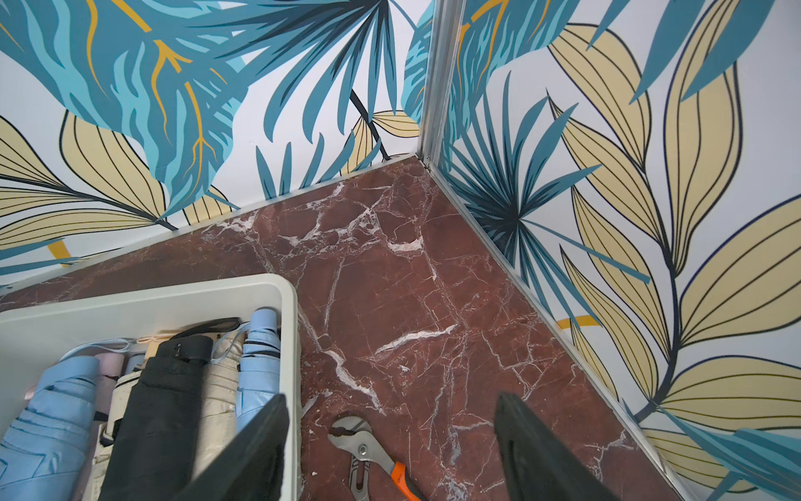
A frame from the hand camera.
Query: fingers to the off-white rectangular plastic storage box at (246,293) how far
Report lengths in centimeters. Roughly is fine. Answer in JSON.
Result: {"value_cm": 26}
